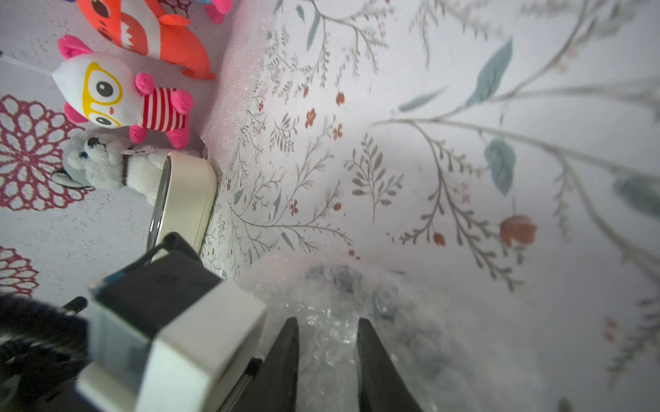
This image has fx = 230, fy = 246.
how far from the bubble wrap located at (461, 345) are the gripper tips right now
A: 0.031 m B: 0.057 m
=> B: 0.057 m
